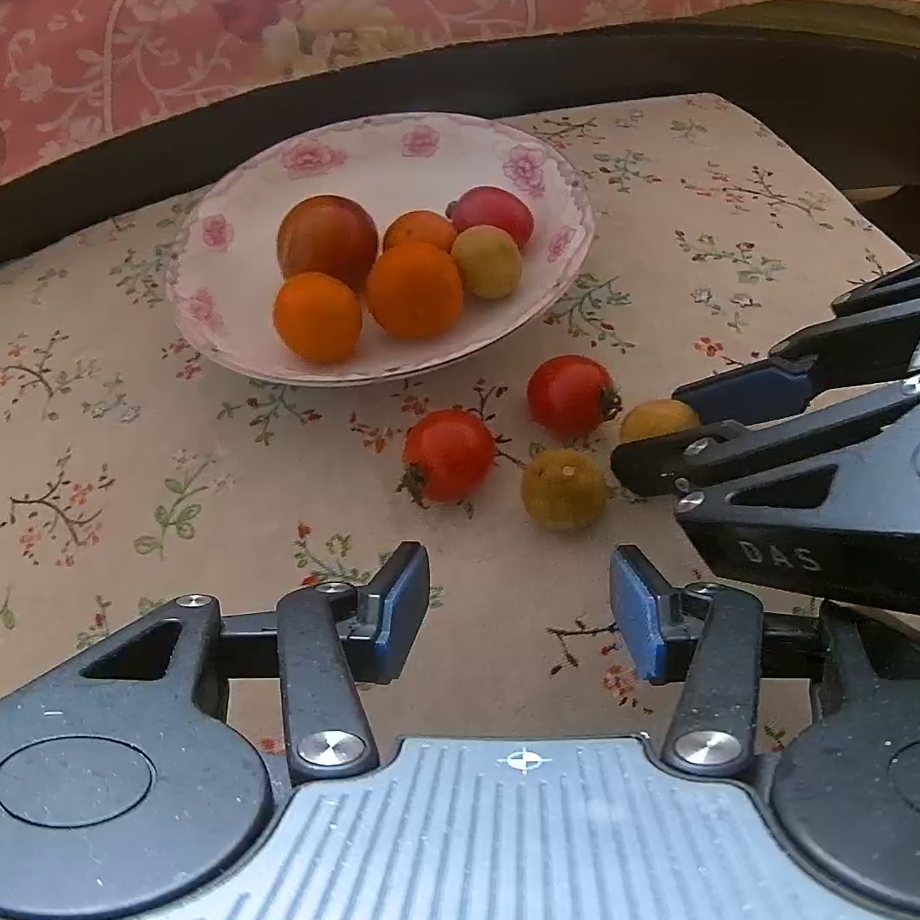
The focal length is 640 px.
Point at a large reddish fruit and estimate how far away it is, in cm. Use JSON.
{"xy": [493, 206], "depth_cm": 25.2}
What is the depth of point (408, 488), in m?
0.190
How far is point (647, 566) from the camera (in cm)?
13.4
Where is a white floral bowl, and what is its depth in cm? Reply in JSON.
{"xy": [398, 163], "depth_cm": 30.5}
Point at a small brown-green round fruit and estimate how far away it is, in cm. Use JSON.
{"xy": [484, 252], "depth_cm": 23.4}
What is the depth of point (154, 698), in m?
0.063
